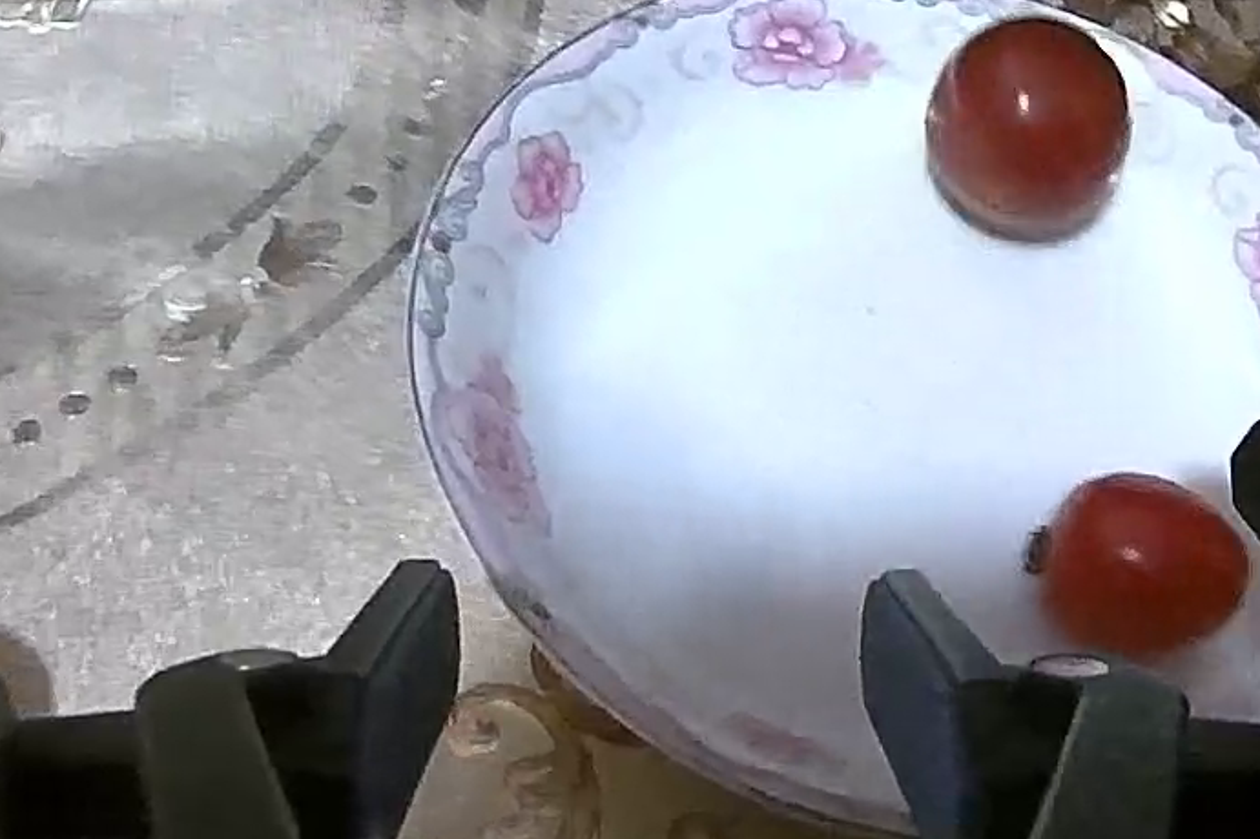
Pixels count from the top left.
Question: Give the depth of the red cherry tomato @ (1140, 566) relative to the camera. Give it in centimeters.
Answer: Somewhere near 19.9cm.

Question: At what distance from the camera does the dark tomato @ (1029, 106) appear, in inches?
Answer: Close to 9.8in.

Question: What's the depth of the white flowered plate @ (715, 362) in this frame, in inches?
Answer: That's 9.6in.

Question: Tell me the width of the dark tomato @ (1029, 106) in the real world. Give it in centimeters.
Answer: It's about 3.9cm across.

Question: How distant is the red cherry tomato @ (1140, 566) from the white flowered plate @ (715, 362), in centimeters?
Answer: roughly 8.5cm

